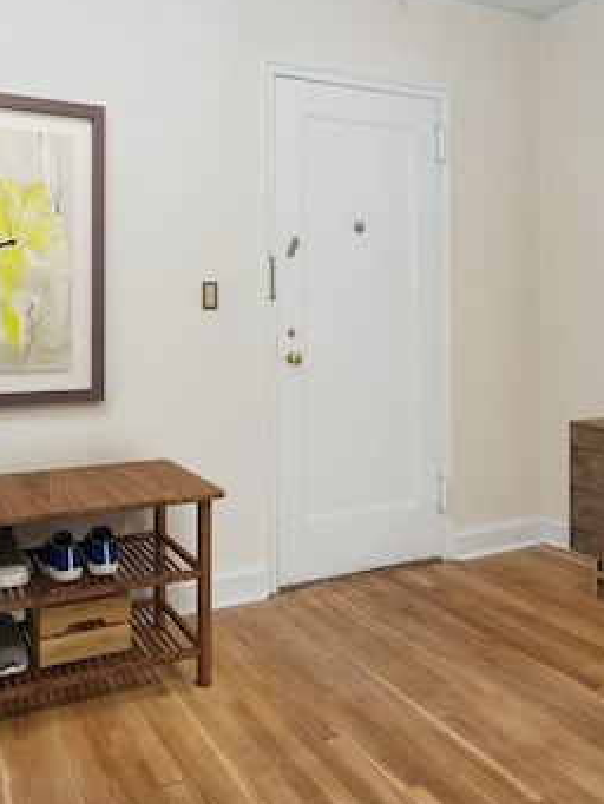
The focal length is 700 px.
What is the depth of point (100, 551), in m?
2.04
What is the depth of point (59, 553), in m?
2.01
